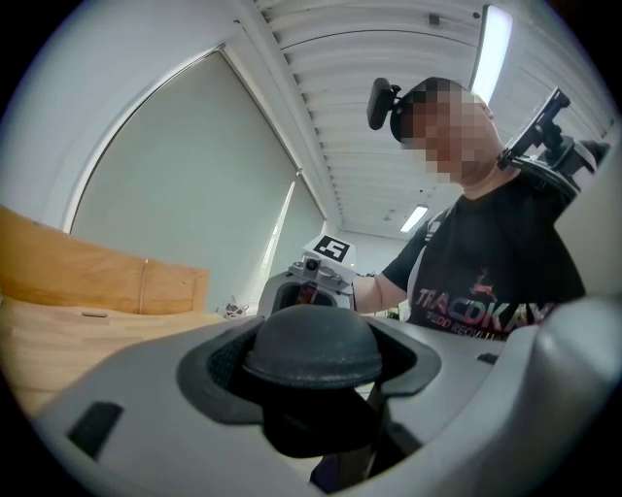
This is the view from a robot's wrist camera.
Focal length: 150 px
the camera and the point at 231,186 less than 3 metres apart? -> Yes.
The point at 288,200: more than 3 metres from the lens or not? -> No.
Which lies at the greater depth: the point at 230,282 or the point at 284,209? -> The point at 284,209.
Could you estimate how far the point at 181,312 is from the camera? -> 0.64 metres.
